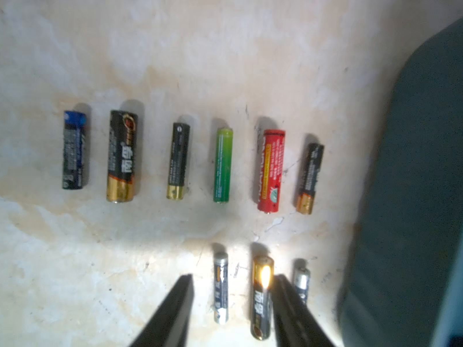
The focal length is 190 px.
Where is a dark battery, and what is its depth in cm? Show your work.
Pixel: (75, 118)
Edges: (73, 189), (75, 111)
Apparent span = sqrt((75 - 73)^2 + (189 - 111)^2) = 78 px
True span ≈ 4.1 cm
Depth = focal length * true span / apparent span = 190 * 4.1 / 78 = 10.0 cm
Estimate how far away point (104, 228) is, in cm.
12.3
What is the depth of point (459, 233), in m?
0.075
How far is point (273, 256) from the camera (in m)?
0.135
